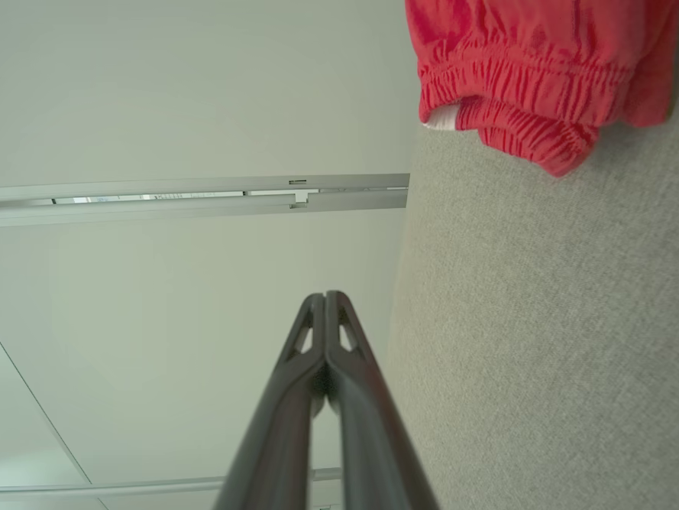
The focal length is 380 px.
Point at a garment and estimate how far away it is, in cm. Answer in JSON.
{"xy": [542, 69], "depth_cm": 12.2}
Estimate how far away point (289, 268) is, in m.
0.845
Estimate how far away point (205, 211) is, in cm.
73.9
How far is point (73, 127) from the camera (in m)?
0.650
